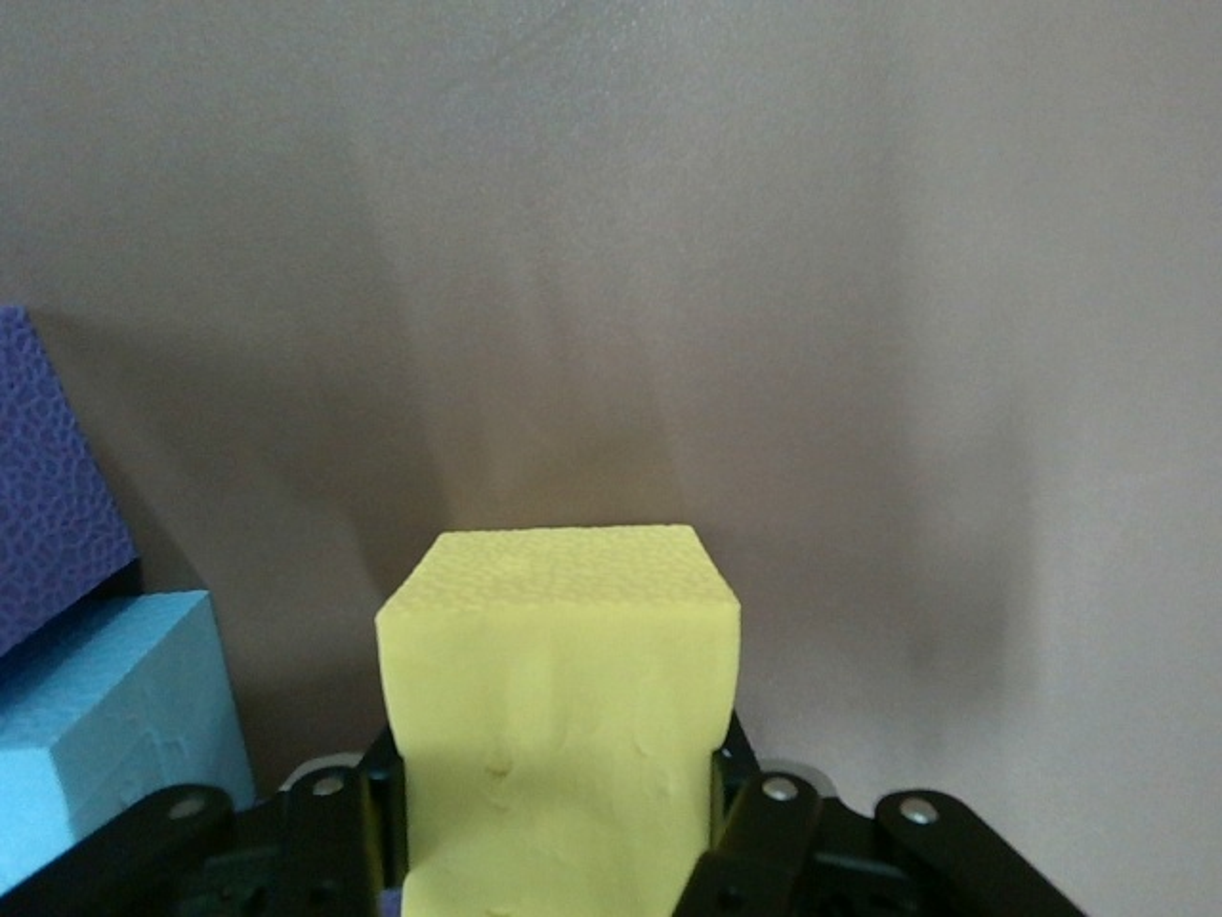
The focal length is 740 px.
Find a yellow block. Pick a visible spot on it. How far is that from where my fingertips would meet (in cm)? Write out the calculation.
Where the fingertips would meet: at (570, 746), depth ≈ 16.4 cm
Yellow block: at (562, 660), depth ≈ 12.4 cm
Ahead = object depth - fingertip depth = 12.4 - 16.4 = -4.0 cm
Right of the fingertips ≈ 0.1 cm
Down from the fingertips ≈ -3.0 cm
Distance = √(ahead² + right² + down²) = √((-4.0)² + 0.1² + (-3.0)²) = 5.0 cm
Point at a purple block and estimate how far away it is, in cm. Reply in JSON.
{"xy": [65, 539], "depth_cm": 15.2}
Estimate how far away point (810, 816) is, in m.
0.108
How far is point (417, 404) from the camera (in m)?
0.169
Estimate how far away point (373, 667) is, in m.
0.186
